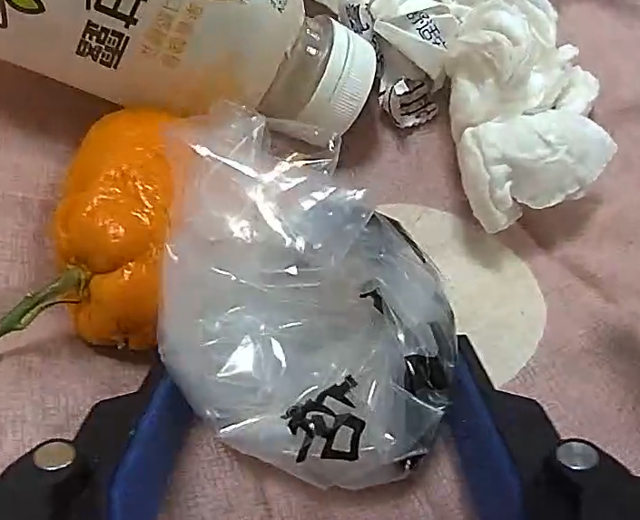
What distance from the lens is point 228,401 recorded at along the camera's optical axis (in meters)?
0.101

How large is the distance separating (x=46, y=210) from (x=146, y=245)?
1.73 inches

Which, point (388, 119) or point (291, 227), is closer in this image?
point (291, 227)

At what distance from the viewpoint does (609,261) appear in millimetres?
150

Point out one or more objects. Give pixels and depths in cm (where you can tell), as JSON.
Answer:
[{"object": "juice bottle", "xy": [99, 6], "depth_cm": 11.7}, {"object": "crumpled clear plastic bag", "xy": [309, 325]}, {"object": "orange pepper", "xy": [118, 225], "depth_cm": 11.4}]

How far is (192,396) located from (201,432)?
0.049ft

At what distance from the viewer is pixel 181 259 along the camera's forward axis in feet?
0.356

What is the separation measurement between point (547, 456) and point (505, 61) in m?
0.118

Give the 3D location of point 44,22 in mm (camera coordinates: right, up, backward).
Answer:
(-68, 57, -116)

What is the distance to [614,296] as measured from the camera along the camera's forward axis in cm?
14.2

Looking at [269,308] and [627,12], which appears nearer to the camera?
[269,308]

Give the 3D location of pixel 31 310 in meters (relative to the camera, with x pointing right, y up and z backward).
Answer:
(-0.063, -0.012, -0.110)

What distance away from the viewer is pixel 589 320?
13.9 cm

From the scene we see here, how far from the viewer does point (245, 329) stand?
0.104 meters

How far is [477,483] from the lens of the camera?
0.092m

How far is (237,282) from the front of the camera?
0.106 m

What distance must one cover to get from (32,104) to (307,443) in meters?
0.124
